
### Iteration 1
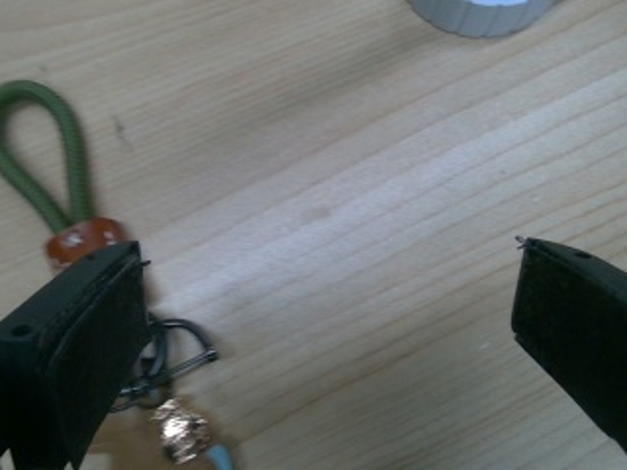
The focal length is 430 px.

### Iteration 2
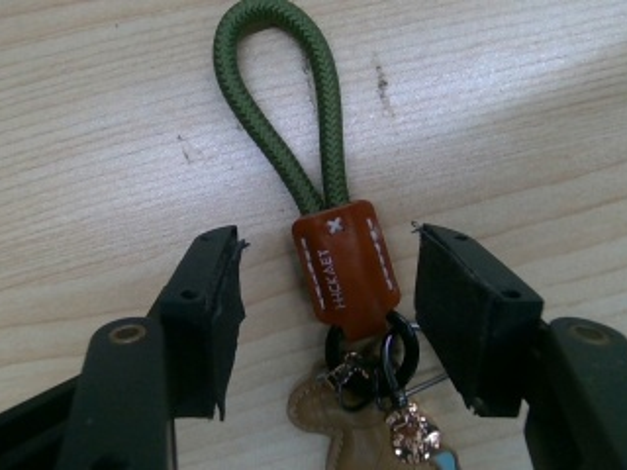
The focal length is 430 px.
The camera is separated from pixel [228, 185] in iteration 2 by 13 cm.
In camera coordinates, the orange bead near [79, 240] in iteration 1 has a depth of 13 cm.
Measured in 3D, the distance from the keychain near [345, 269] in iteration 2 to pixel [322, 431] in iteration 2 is 5 cm.
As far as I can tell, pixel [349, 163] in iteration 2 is 13 cm from the camera.
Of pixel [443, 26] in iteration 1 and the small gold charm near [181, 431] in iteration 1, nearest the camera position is the small gold charm near [181, 431] in iteration 1.
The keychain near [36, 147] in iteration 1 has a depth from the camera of 15 cm.
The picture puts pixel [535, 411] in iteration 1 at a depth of 13 cm.
